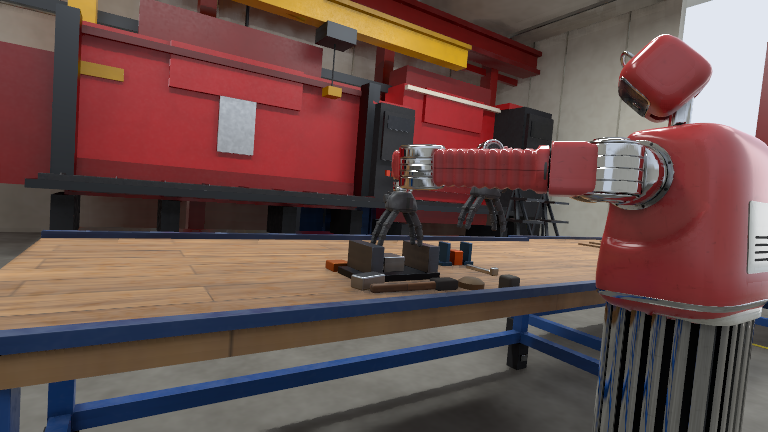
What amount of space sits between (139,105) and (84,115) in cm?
66.8

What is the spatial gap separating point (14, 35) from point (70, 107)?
283.7cm

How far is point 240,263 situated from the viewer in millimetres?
1227

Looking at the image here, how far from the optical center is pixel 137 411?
1511 millimetres

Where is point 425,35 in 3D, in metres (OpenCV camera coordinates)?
(0.799, -3.476, 7.755)

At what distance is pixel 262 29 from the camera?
834.4 cm

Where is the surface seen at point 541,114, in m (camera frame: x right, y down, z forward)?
(3.564, -2.297, 9.115)

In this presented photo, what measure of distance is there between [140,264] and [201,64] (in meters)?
5.827

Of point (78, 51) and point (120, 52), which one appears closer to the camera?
point (78, 51)

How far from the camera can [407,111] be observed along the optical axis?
7.395m

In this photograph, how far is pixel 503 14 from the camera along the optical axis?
9521 mm

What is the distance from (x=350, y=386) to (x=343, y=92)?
5903 millimetres

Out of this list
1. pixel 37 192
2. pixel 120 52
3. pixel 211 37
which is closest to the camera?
pixel 120 52

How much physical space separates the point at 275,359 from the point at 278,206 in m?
4.740

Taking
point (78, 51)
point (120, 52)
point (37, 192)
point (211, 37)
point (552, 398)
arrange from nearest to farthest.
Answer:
point (552, 398) → point (78, 51) → point (120, 52) → point (211, 37) → point (37, 192)

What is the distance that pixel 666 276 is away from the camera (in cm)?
69.8

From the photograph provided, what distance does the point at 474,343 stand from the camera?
8.065 feet

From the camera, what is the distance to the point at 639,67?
787mm

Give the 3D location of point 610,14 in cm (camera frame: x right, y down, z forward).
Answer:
(512.0, -455.5, 910.4)

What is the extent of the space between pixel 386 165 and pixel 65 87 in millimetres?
4623

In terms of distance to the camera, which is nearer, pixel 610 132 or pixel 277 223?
pixel 277 223

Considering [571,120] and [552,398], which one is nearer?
[552,398]

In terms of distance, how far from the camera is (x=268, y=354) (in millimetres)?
2612
